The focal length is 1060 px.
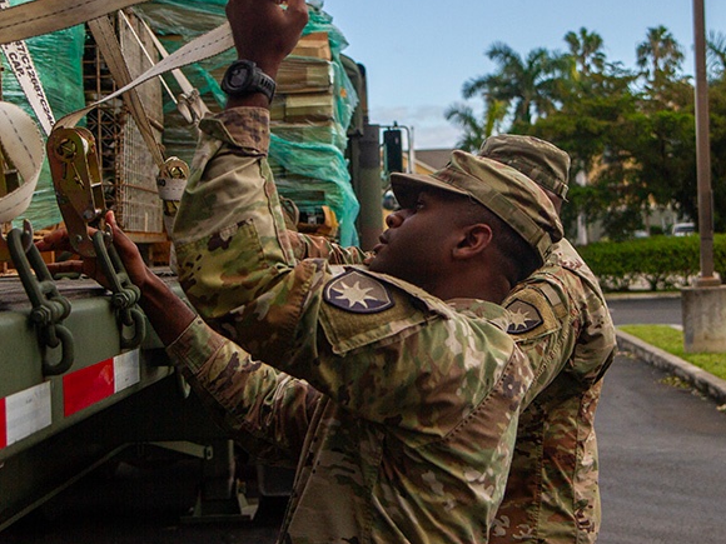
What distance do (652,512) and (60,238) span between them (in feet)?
14.8

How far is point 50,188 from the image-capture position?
3310 mm

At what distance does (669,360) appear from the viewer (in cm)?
1072

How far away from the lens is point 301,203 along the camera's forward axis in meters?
4.82

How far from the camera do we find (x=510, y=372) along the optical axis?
5.79 feet

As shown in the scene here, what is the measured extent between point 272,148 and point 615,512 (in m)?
2.74

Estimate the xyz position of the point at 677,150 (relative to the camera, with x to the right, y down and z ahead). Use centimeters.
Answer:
(782, -302, 2592)

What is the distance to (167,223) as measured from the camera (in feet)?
9.01

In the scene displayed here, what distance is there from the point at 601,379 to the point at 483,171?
0.95 metres

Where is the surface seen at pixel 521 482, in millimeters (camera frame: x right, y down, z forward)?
(361, 478, 2421)

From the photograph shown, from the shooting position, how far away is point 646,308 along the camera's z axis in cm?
1903

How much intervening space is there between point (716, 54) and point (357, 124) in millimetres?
40808

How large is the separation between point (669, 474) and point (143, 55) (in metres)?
4.42

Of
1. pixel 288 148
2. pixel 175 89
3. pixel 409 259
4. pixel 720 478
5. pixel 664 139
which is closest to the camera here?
pixel 409 259

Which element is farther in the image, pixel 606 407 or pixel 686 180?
pixel 686 180

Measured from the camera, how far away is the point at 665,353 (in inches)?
442

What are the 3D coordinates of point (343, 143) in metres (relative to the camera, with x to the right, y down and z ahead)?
(-0.10, -0.67, 5.51)

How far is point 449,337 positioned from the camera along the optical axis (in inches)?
62.1

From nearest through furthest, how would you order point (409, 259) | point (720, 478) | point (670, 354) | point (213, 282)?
point (213, 282) → point (409, 259) → point (720, 478) → point (670, 354)

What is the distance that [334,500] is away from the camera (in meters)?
1.70

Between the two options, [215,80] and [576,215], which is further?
[576,215]

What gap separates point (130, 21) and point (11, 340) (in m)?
1.90

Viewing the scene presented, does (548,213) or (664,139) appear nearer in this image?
(548,213)
